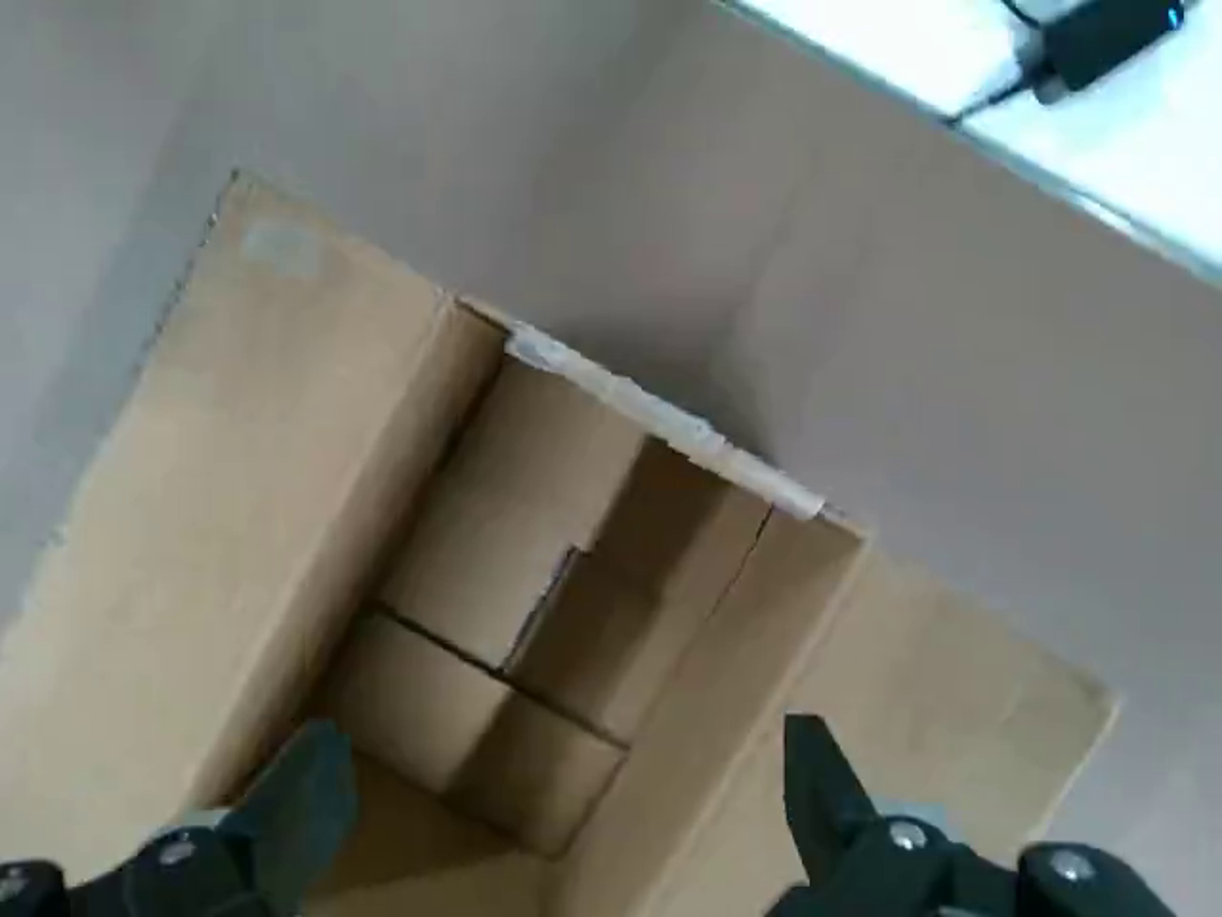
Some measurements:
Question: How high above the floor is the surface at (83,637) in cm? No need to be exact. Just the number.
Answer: 22

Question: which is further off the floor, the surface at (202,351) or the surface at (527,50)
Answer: surface at (202,351)

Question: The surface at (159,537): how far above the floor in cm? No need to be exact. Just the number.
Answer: 22

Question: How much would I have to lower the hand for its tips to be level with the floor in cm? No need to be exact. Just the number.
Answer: 39

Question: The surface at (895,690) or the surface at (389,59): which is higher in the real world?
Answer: surface at (895,690)

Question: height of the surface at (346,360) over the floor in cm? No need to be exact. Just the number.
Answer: 22

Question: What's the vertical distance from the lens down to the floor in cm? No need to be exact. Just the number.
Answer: 54

